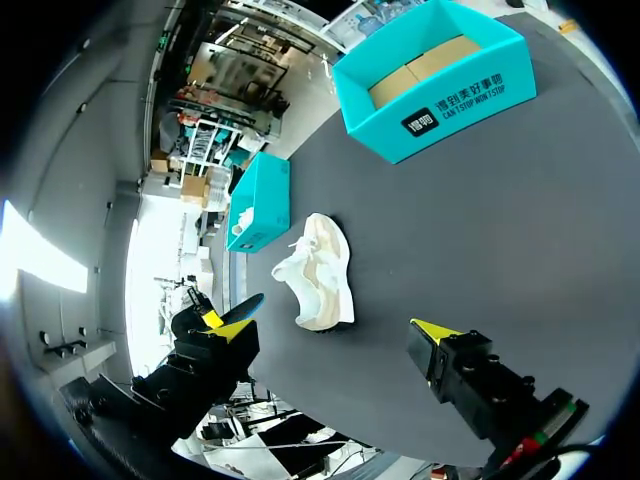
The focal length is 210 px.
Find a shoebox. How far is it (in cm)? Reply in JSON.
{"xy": [261, 190], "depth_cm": 67.1}
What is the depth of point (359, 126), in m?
0.307
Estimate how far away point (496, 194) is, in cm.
25.4
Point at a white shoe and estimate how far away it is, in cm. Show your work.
Pixel: (314, 272)
Edges: (272, 275), (346, 269)
Span in pixels = √((346 − 272)² + (275 − 269)²) = 74 px
Physical span ≈ 16.4 cm
Distance from the camera = focal length × physical span / span in pixels = 210 × 16.4 / 74 = 46.5 cm
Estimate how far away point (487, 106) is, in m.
0.227
